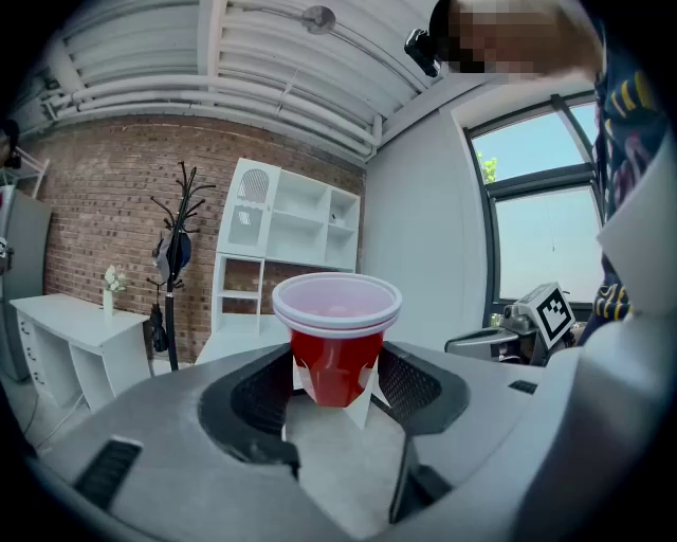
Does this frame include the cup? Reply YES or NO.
YES
